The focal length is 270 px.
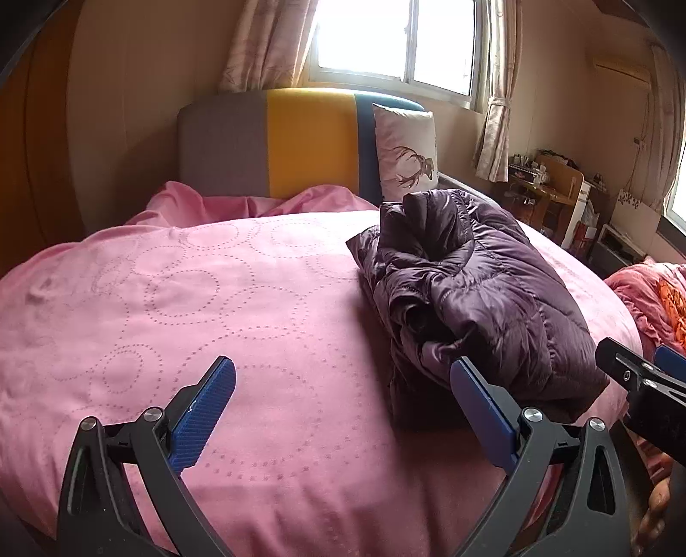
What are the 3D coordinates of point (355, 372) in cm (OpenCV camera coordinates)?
(1.1, 8.6, 23.3)

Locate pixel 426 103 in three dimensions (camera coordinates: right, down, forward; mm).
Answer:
(510, -1088, 1331)

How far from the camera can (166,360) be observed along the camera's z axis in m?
0.22

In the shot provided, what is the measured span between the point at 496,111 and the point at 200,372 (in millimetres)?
1973

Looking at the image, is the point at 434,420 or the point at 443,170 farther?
the point at 443,170

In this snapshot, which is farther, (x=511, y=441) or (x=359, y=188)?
(x=359, y=188)

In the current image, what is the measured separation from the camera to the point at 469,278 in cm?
17.4

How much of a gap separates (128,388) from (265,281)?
221 mm

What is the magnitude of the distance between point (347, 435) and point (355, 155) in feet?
3.75

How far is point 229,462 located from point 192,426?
11.7cm

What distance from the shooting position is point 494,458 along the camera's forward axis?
0.06m

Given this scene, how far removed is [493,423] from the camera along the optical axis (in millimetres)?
68

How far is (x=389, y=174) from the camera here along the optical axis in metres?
1.09

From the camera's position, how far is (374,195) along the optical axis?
1189 mm

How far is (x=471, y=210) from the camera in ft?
0.91

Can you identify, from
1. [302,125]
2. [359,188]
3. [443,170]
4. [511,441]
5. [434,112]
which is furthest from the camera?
[443,170]

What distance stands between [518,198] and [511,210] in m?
0.12

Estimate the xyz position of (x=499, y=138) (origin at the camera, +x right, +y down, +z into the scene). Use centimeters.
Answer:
(102.8, -93.1, 135.6)

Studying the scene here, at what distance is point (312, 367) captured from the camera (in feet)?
0.77

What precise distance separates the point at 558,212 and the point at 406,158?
1.57 metres

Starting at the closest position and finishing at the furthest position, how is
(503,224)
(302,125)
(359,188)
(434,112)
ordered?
(503,224)
(302,125)
(359,188)
(434,112)

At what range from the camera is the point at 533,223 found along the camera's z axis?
1.54m

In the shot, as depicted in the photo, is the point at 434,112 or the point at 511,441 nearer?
the point at 511,441
